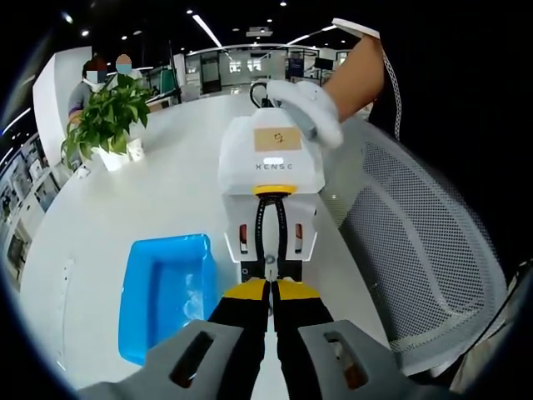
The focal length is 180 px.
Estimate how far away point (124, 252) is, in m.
0.228
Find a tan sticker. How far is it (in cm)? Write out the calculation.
Location: (269, 139)
Opposite edges: (254, 139), (300, 139)
Span in pixels = 300 − 254 = 46 px
Actual span ≈ 2.5 cm
Distance from the camera = focal length × actual span / span in pixels = 180 × 2.5 / 46 = 9.8 cm
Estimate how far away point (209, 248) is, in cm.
20.3
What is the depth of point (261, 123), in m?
0.095
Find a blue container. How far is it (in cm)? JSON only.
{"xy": [169, 287], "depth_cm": 19.3}
